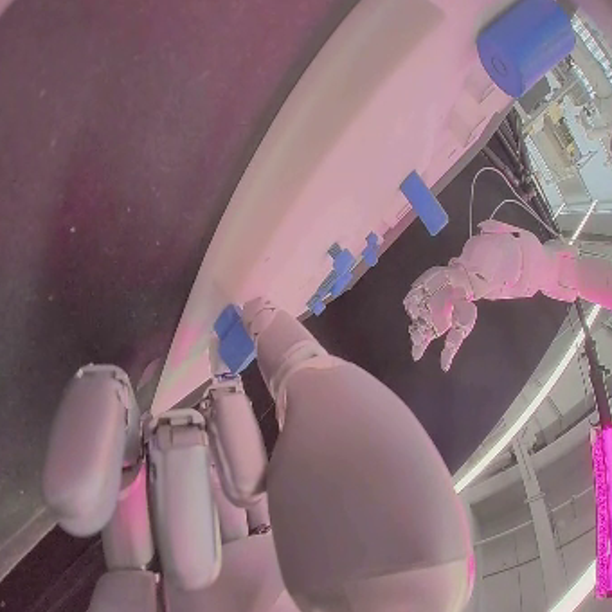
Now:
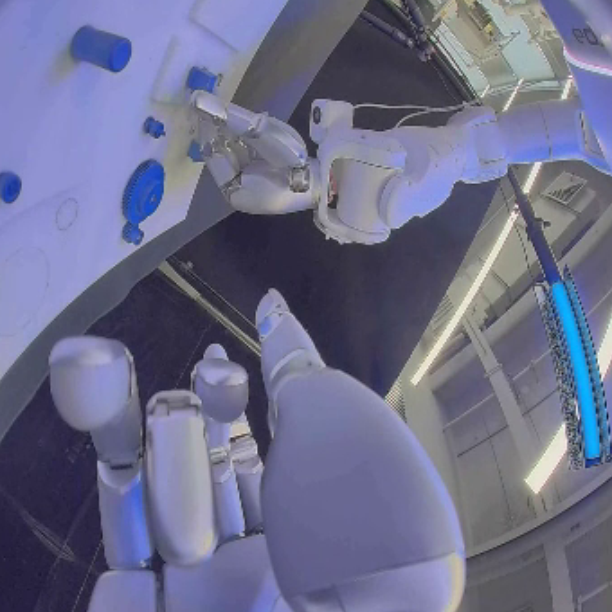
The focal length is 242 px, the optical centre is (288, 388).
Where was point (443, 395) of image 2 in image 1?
[480, 511]
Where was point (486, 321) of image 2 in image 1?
[535, 446]
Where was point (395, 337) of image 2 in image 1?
[451, 445]
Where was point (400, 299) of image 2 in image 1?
[463, 410]
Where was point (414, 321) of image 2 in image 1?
[472, 434]
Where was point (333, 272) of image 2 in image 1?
[409, 369]
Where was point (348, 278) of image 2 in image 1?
[420, 378]
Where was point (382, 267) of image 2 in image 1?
[452, 376]
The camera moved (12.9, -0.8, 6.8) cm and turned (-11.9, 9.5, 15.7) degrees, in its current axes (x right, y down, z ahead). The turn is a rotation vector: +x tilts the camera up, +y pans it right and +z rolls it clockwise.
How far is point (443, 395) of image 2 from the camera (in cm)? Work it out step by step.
In image 1: (480, 511)
Lens distortion: too large to triangulate
Depth by eye: about 262.1 cm
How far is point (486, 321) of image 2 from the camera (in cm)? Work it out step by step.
In image 1: (535, 446)
Lens distortion: too large to triangulate
Depth by eye: about 260.0 cm
